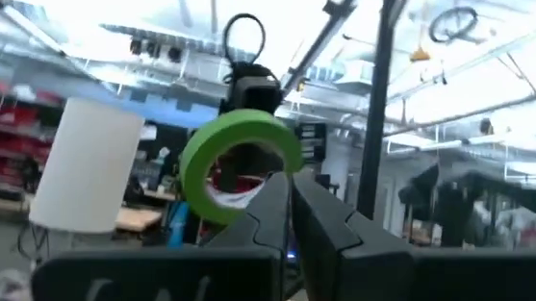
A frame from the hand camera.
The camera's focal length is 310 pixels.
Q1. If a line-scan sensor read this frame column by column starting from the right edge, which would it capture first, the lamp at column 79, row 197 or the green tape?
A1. the green tape

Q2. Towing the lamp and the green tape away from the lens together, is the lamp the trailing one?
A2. no

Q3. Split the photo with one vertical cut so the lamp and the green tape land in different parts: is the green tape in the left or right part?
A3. right

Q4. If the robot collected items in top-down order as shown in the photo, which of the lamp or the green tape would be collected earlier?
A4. the green tape

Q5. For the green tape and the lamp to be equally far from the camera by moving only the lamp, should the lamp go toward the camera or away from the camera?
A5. toward the camera

